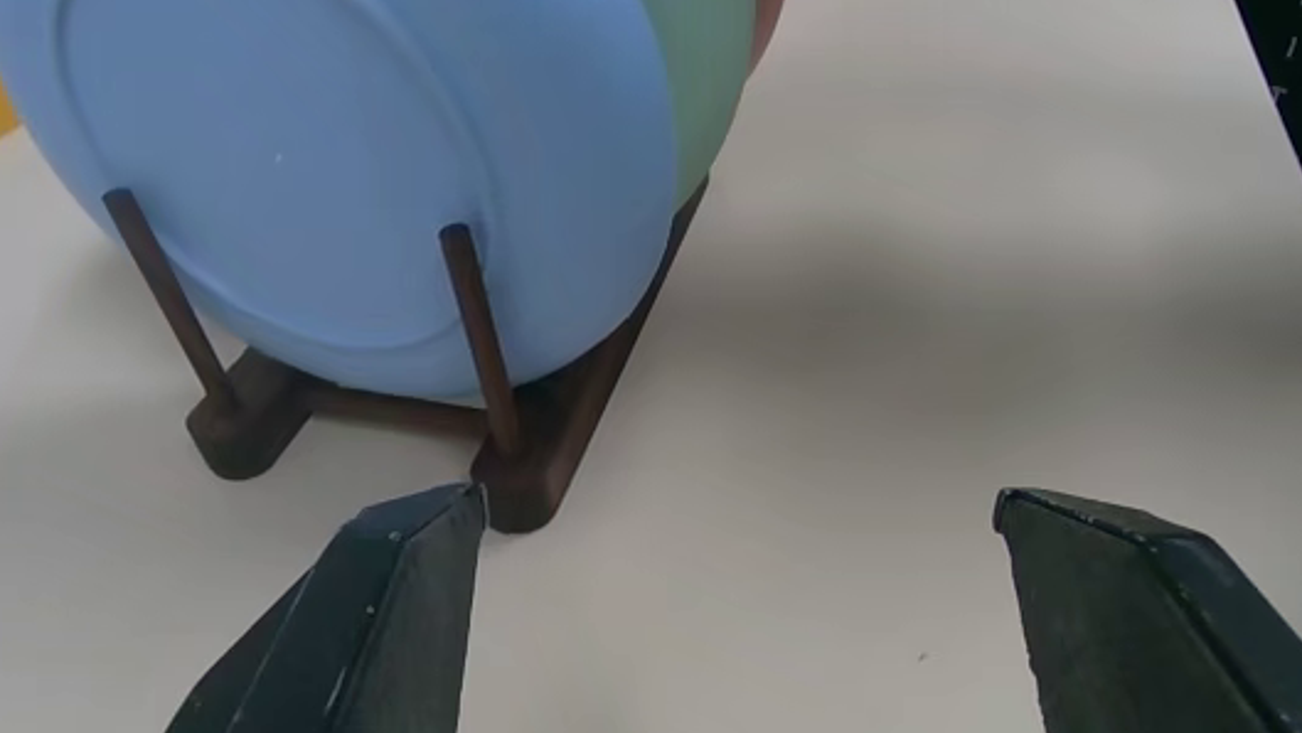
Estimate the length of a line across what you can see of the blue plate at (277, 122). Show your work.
Real size ≈ 17.3 cm
Opposite edges: (23, 122), (729, 122)
Apparent size = 729 − 23 = 706 px
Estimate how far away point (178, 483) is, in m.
0.290
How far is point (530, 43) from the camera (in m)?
0.189
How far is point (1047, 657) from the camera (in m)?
0.093
